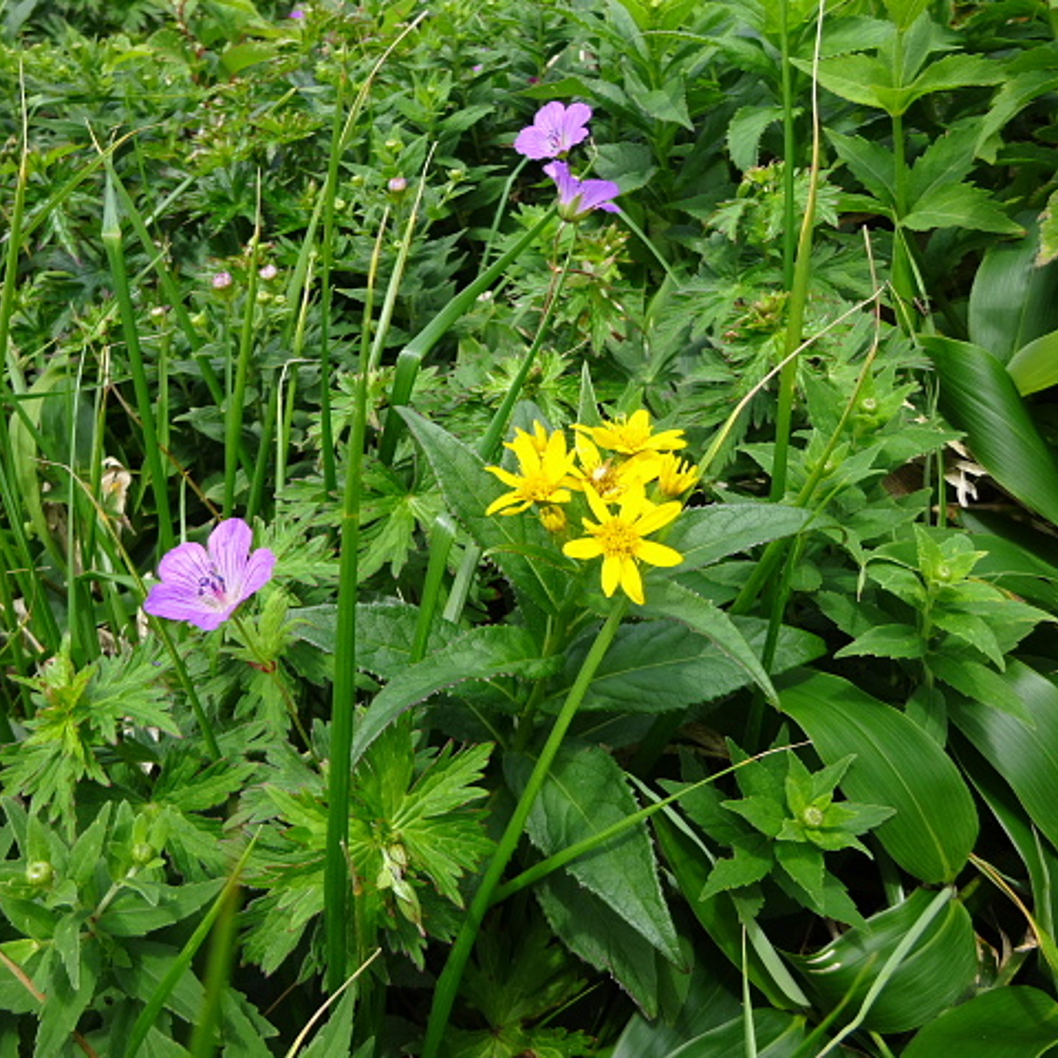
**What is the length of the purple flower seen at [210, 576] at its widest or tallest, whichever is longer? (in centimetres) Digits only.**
3.4

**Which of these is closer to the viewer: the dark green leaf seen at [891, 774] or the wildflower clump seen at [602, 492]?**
wildflower clump

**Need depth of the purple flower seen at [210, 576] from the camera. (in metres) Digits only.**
0.321

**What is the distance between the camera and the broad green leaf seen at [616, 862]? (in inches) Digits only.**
11.4

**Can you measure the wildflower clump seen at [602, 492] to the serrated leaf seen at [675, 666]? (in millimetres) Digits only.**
62

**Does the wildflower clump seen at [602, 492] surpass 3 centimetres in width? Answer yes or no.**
yes

